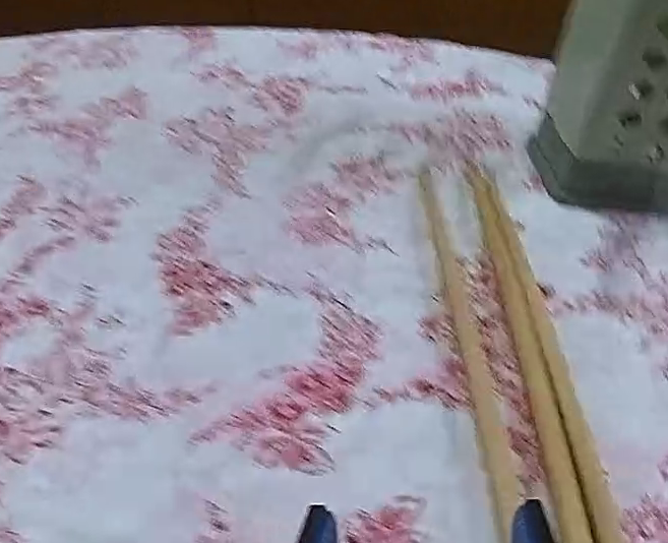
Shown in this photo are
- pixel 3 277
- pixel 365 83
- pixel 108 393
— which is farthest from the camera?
pixel 365 83

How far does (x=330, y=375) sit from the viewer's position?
0.593ft

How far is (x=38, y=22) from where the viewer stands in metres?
1.369

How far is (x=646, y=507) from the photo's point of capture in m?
0.150

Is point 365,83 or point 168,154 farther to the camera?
point 365,83

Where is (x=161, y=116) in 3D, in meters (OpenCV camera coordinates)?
(-0.084, -0.076, 0.289)

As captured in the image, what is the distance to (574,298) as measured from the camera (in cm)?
21.2

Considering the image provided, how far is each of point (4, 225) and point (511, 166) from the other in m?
0.218

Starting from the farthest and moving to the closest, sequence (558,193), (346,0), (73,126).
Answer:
(346,0) → (73,126) → (558,193)

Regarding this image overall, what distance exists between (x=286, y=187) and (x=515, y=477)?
0.475 ft

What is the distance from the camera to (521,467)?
0.523 feet

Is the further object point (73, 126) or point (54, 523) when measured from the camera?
point (73, 126)

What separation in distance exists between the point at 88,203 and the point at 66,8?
4.590 feet

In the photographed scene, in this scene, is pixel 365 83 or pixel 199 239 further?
pixel 365 83

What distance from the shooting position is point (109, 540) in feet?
0.454

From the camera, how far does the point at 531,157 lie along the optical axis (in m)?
0.281

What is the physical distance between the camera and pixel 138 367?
179mm

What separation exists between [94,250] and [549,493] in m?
0.172

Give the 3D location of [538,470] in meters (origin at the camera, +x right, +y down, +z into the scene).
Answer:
(0.056, 0.054, 0.160)

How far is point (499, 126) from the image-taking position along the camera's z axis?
0.993 feet

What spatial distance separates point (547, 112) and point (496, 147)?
0.030 meters

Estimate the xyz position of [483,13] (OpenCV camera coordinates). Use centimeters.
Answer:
(32.1, -60.3, 133.6)

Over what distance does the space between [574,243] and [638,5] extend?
3.86 inches
